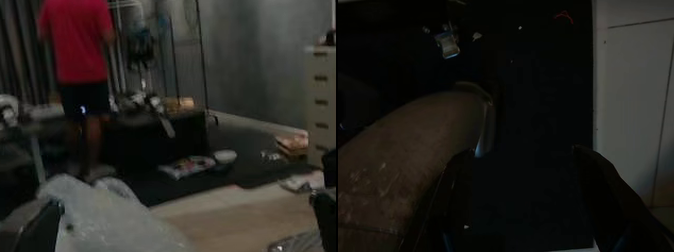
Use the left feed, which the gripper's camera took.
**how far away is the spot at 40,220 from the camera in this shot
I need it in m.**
0.093 metres

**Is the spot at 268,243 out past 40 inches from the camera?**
no

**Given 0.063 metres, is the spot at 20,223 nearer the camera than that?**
no

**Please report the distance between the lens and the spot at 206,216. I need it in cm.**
61.4 centimetres

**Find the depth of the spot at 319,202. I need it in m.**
0.110 metres

